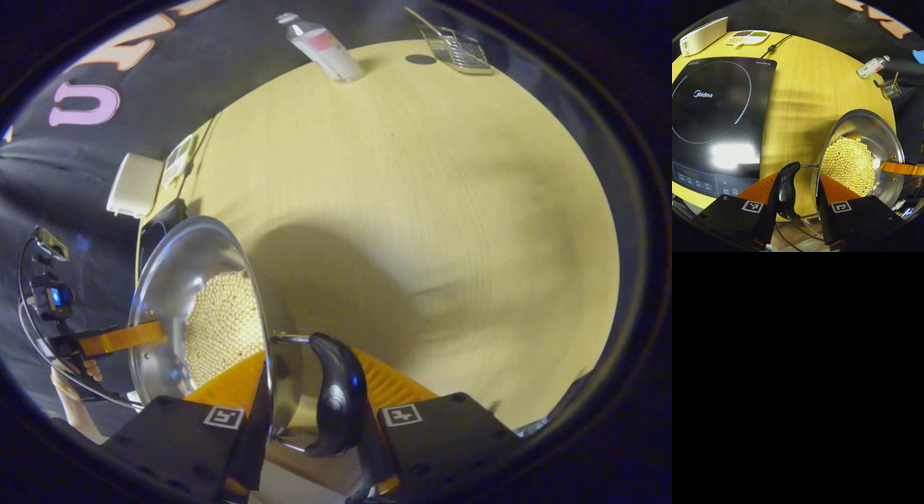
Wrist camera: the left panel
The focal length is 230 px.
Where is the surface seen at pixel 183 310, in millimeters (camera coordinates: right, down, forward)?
(-197, 88, 235)

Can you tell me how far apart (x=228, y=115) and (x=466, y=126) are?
1.779 feet

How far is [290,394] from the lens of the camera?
0.10 m

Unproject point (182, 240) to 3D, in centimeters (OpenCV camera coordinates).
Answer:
(-15.7, -1.5, 19.4)

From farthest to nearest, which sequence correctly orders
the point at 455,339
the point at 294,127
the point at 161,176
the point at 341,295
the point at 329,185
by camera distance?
the point at 161,176, the point at 294,127, the point at 329,185, the point at 341,295, the point at 455,339

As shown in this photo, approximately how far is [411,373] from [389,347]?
0.04m

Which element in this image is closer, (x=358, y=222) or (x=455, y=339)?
(x=455, y=339)

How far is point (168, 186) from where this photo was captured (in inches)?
19.58

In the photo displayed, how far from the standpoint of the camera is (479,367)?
0.16 metres

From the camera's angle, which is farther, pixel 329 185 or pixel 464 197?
pixel 329 185

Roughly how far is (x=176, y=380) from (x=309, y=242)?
0.28 meters

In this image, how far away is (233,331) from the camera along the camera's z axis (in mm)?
197

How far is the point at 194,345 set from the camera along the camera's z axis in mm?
219

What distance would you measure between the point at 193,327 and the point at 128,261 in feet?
2.90

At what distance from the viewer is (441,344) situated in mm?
187

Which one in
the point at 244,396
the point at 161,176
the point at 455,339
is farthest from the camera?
the point at 161,176

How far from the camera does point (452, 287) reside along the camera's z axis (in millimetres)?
192

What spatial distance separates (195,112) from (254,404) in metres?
0.72

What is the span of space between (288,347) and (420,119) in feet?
1.00

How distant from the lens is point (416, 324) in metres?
0.20

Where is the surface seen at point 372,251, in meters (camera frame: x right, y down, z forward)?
(0.038, 0.000, 0.231)

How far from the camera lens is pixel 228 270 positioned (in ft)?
0.73

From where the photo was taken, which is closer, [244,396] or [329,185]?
[244,396]
